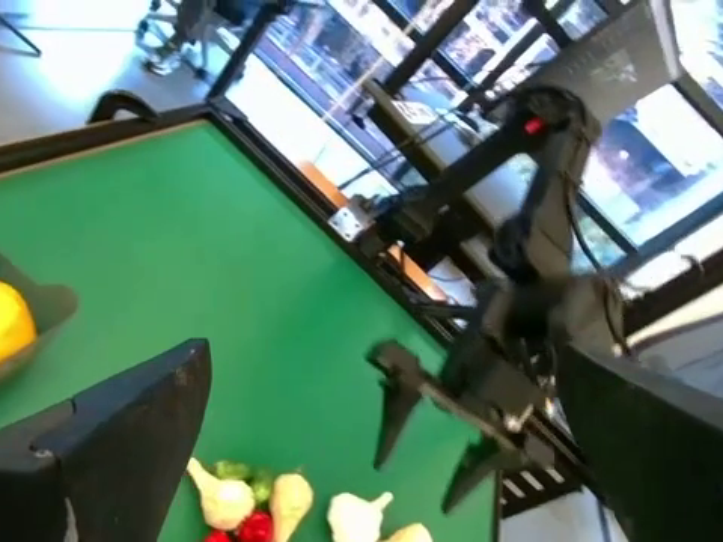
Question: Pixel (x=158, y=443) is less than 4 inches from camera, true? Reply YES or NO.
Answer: YES.

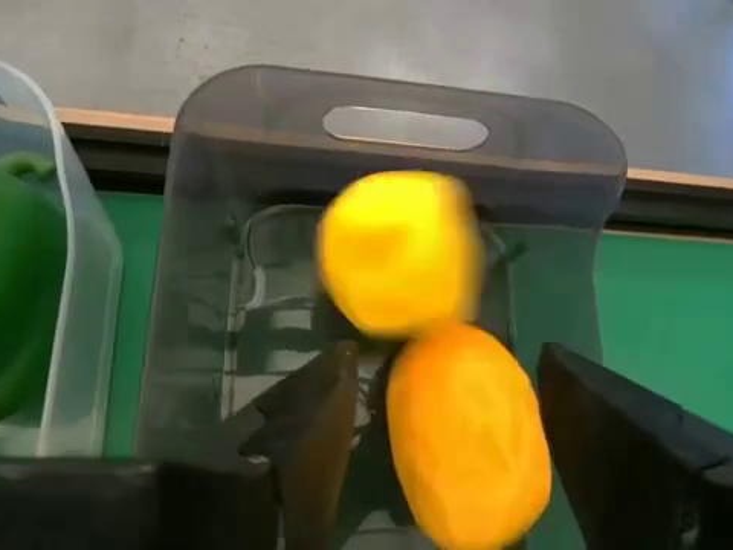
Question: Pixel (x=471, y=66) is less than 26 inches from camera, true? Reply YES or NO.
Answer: NO.

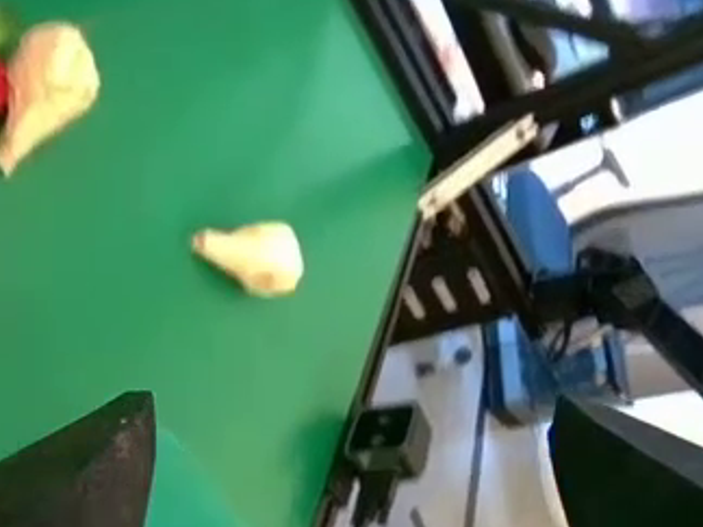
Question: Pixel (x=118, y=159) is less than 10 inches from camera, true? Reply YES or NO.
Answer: NO.

